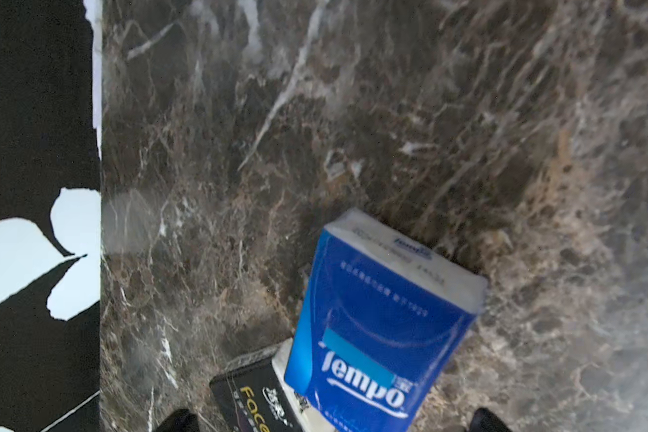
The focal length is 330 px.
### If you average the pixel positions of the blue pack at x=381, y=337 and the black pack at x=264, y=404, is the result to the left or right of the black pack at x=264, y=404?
Right.

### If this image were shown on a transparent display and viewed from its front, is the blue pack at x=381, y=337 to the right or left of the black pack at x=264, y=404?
Right.

